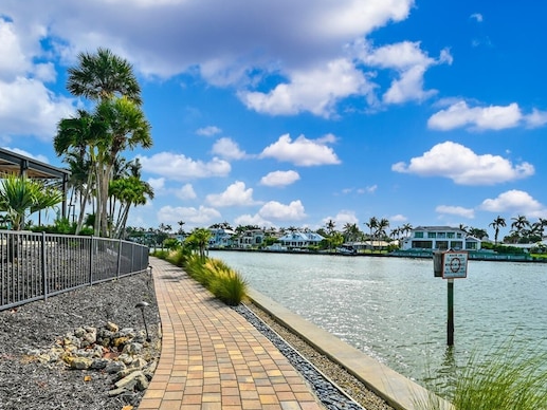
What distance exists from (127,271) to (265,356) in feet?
29.7

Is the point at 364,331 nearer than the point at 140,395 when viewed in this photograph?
No

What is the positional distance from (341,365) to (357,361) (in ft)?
0.66

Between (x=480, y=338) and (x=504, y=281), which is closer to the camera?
(x=480, y=338)

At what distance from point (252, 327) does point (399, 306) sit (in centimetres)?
704

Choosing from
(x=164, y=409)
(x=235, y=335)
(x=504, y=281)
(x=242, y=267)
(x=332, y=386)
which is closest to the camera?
(x=164, y=409)

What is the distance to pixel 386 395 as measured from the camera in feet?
12.6

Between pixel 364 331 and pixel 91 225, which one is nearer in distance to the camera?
pixel 364 331

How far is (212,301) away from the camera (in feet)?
30.3

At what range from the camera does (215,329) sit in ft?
21.2

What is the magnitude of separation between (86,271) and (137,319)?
242 cm

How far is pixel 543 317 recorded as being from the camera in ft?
39.5

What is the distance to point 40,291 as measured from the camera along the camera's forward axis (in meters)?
6.46

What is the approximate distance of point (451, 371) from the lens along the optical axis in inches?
239

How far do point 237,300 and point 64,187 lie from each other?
12339 mm

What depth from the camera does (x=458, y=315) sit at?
37.2ft

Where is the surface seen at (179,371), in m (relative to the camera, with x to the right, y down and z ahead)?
(-0.98, 1.73, 4.31)

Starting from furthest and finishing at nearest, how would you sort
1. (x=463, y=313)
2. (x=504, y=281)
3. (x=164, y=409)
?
(x=504, y=281)
(x=463, y=313)
(x=164, y=409)

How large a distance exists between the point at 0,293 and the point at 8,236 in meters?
0.89

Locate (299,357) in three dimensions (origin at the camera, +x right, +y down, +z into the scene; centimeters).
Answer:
(32, 188, 510)

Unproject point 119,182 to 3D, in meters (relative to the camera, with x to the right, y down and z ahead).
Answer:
(-10.35, -1.52, 27.70)

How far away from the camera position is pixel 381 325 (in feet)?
30.3

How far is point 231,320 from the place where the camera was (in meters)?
7.22
